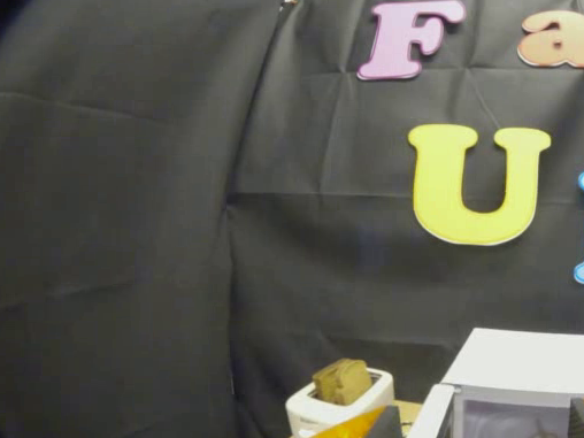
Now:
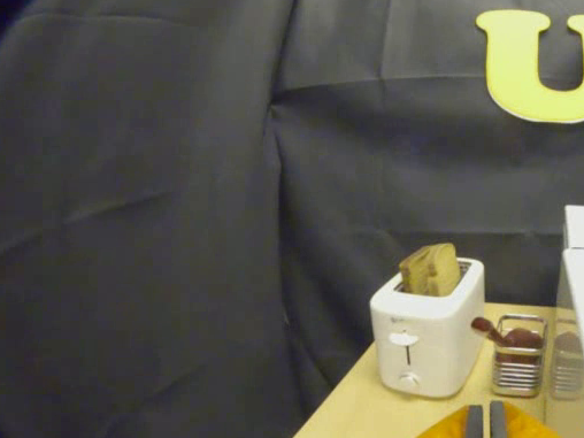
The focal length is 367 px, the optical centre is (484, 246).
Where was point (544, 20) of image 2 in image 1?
[472, 135]
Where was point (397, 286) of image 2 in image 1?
[310, 393]
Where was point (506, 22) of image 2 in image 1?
[435, 138]
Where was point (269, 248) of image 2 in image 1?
[221, 335]
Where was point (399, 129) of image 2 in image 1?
[333, 242]
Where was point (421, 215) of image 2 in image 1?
[352, 323]
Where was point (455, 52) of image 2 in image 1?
[388, 168]
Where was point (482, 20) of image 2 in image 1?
[413, 135]
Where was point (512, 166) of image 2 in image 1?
[431, 282]
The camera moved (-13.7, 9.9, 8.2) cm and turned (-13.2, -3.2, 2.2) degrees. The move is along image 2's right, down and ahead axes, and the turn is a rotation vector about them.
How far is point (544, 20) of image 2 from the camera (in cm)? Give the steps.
In image 1: (472, 135)
Lens distortion: too large to triangulate
Estimated depth ≈ 71.4 cm
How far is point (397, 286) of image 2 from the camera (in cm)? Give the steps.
In image 1: (310, 393)
Lens distortion: too large to triangulate
Estimated depth ≈ 51.9 cm
